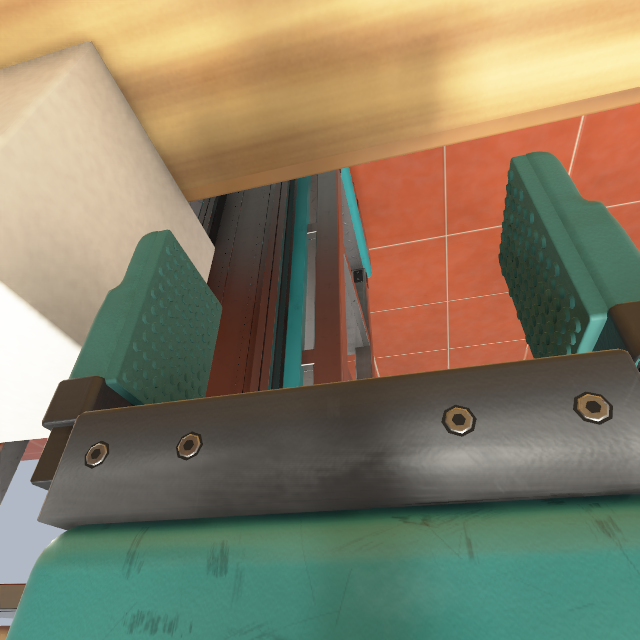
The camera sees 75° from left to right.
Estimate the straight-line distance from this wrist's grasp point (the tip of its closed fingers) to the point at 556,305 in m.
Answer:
0.063

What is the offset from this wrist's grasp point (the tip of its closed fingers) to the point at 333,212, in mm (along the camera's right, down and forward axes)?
(17, -162, 590)

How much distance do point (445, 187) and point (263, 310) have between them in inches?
28.79

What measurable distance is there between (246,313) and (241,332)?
3.2 cm

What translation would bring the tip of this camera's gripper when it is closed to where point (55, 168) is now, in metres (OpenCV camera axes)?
(-0.098, -0.029, 0.016)

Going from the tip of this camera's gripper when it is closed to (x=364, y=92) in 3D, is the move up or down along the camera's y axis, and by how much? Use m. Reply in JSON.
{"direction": "up", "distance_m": 0.081}

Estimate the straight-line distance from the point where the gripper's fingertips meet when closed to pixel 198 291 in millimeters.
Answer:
48

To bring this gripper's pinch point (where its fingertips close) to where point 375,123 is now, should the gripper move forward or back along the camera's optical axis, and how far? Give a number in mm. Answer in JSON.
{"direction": "forward", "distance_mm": 73}

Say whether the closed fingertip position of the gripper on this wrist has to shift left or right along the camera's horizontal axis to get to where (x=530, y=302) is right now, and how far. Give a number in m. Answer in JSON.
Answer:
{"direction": "right", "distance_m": 0.047}

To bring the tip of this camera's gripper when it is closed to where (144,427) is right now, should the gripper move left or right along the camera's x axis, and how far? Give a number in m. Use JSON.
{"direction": "left", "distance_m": 0.037}

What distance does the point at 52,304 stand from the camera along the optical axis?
136 mm

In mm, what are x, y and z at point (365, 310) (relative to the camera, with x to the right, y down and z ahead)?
(112, -23, 1030)

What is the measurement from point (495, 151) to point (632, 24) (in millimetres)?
930

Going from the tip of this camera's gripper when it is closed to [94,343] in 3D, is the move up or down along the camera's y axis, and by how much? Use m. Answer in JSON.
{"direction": "down", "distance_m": 0.029}

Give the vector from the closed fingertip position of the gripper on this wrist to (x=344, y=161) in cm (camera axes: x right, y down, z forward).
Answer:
(0.7, -6.0, 8.9)

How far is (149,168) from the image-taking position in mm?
204

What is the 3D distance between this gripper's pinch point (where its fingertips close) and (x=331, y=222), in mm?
593

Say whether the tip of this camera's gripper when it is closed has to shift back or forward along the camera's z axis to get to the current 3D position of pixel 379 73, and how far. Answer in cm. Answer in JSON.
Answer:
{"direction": "forward", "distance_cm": 5.5}

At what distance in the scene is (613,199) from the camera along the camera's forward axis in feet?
3.637

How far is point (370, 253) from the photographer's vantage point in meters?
1.269
